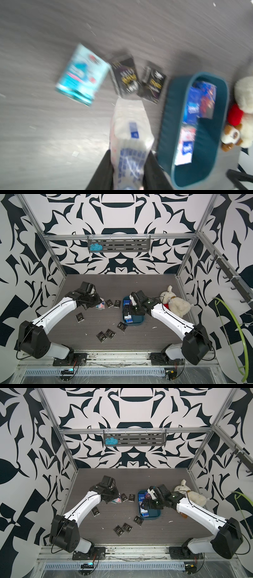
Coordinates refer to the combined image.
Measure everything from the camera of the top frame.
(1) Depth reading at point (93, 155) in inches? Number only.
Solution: 9.2
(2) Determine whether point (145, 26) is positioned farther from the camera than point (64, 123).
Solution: Yes
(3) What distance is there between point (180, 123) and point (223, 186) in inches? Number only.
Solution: 19.8
